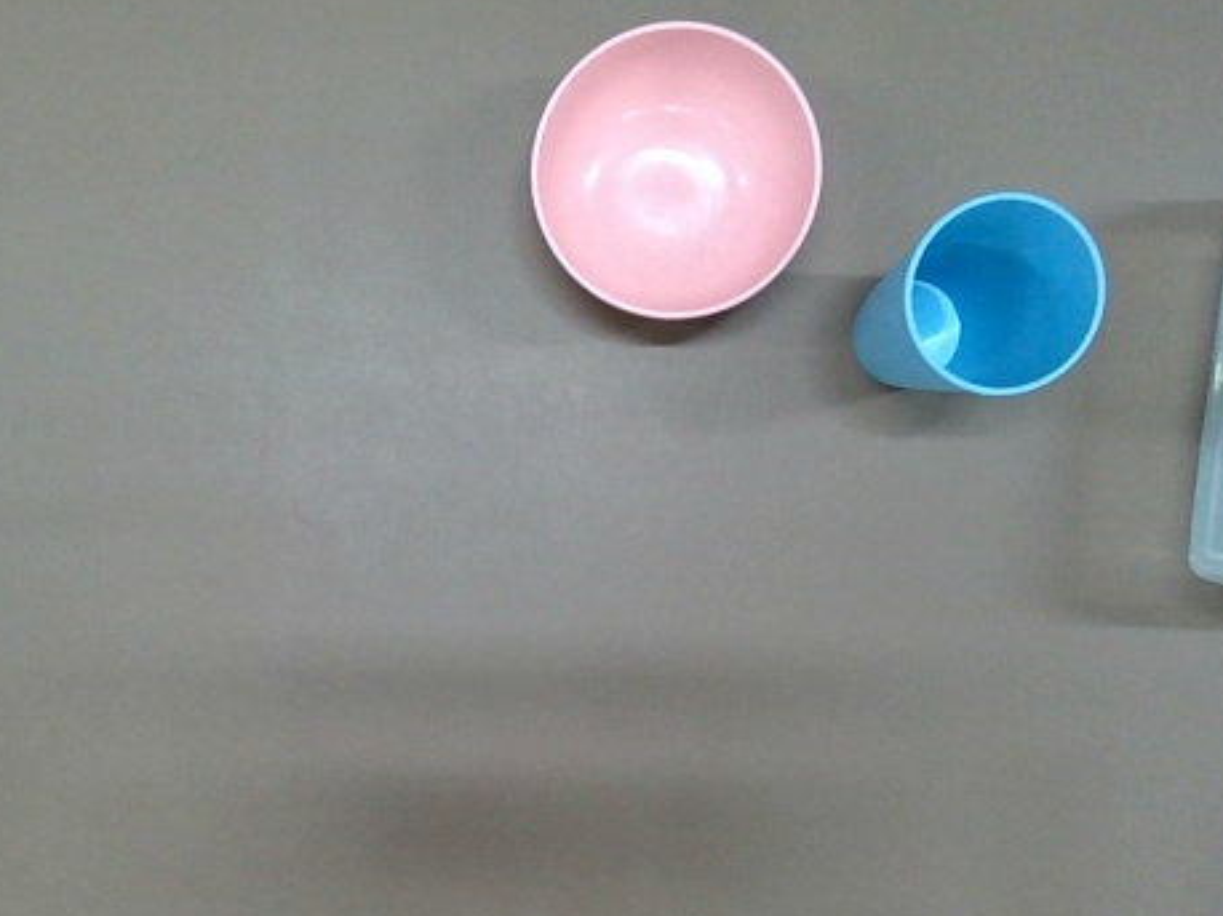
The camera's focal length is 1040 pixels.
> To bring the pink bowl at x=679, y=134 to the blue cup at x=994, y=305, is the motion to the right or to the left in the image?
Right
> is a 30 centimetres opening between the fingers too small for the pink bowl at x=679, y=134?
No
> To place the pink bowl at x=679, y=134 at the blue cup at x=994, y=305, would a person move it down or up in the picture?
Down
